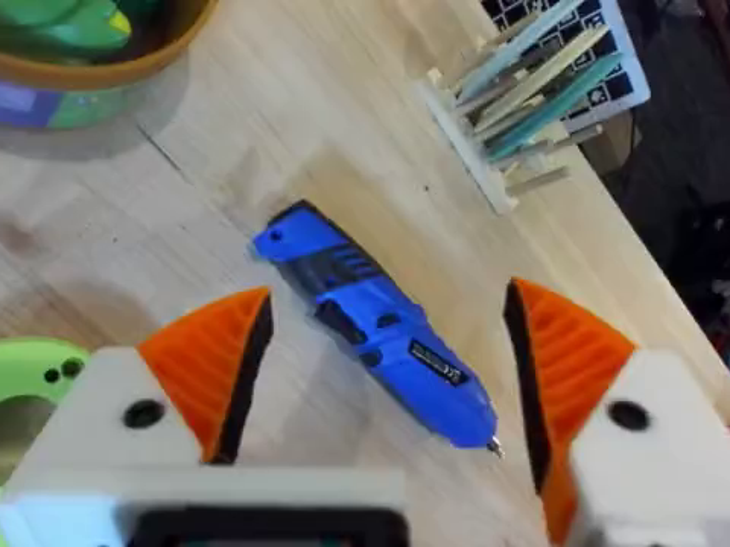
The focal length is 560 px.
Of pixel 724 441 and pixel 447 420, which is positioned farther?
pixel 447 420

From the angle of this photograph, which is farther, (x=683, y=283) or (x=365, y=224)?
(x=683, y=283)

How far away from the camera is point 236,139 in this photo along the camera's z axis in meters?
0.34

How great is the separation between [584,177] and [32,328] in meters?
0.46

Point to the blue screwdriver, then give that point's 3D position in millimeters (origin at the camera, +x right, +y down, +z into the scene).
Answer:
(373, 328), at (5, 32, 325)

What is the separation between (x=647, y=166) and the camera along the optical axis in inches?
89.87

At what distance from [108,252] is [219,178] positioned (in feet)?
0.25

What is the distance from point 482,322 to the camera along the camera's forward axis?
42.6 centimetres

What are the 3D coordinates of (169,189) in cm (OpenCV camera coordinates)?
(-10.8, -4.7, 30.8)

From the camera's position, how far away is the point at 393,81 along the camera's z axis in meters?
0.41

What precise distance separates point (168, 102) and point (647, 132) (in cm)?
244.6

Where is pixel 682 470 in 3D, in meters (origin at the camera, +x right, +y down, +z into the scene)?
(0.060, 0.038, 0.106)

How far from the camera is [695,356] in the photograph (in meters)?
0.59

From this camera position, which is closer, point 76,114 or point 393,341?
point 76,114

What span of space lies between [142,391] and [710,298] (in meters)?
2.40

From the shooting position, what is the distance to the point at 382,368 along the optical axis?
0.33m

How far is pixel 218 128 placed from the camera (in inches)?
12.95

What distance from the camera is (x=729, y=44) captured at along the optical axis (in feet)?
3.50
